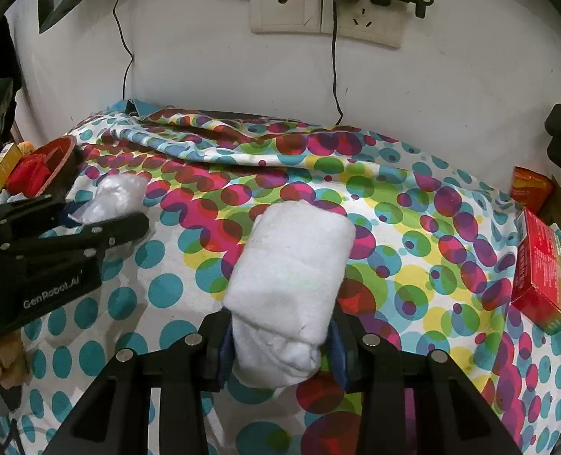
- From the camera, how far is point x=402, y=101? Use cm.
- Roughly 21.1 cm.
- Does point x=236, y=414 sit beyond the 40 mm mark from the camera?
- yep
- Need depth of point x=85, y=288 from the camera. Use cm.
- It's about 8.1 cm away.
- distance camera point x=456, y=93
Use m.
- Its depth is about 0.171 m.
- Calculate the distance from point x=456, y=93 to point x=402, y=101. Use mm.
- Around 67 mm, point to point.
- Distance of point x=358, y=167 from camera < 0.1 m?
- nope
